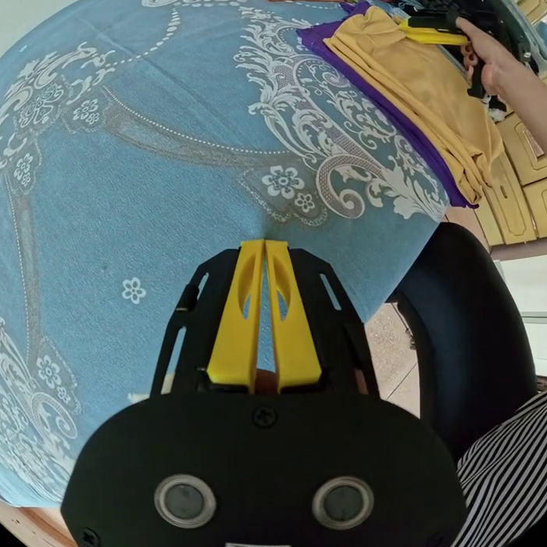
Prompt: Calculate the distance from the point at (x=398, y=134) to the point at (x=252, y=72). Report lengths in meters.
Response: My estimate is 0.272 m.

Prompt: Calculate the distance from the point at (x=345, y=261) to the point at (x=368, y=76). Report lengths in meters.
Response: My estimate is 0.338 m.

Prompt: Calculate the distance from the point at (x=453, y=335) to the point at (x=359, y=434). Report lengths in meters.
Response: My estimate is 0.375 m.

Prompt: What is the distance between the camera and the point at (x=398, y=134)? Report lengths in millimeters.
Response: 303 mm.

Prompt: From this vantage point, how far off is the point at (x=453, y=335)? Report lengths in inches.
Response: It's 11.4 in away.

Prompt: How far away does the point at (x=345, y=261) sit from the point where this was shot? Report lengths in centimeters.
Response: That's 26.8 cm.

